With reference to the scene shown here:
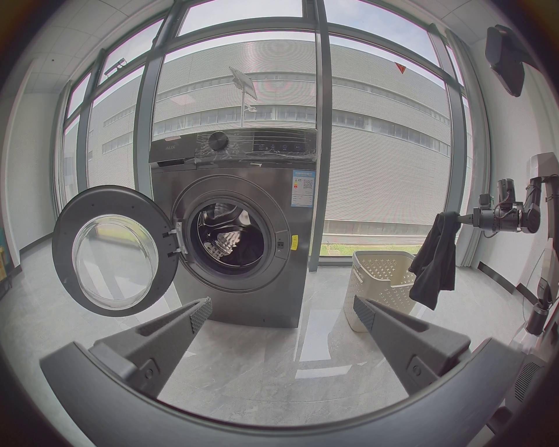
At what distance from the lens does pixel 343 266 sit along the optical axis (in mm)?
1208

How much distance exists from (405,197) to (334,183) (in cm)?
68.6

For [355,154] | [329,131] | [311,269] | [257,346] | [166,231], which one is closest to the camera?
[166,231]

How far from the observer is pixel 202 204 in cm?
47.7

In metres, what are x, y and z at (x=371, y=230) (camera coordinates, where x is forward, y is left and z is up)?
(1.173, -0.791, -0.066)

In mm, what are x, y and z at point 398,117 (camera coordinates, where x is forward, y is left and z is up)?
(849, -952, 849)

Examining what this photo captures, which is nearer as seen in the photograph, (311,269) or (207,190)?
(207,190)

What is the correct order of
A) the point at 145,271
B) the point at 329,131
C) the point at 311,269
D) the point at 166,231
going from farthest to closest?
the point at 311,269 > the point at 329,131 > the point at 166,231 > the point at 145,271

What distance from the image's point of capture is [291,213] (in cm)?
47.2

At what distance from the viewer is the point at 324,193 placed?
0.962 m

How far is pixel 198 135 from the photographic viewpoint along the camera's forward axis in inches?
16.18

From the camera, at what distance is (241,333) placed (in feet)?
2.018

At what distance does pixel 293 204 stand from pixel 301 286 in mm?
322

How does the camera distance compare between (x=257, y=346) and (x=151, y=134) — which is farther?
(x=151, y=134)

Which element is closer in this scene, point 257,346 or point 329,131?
point 257,346

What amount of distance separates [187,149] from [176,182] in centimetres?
12.2

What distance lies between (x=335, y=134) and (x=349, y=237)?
811 mm

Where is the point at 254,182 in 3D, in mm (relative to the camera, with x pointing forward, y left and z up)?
(446, 76, 123)

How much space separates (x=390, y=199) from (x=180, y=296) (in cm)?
157.4

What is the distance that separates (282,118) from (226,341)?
136.8 cm

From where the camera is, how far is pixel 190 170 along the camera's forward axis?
437 millimetres

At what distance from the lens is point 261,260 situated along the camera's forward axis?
53.3 centimetres

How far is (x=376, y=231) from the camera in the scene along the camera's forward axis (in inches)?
46.21
